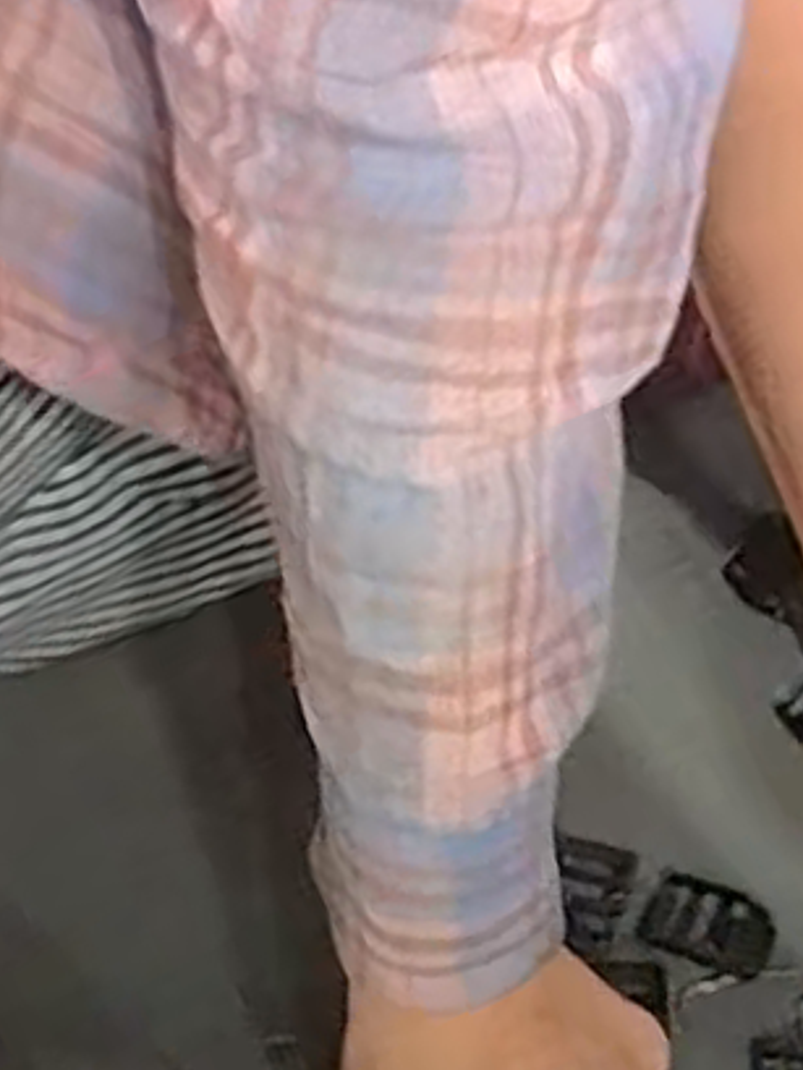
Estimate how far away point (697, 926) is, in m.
0.496
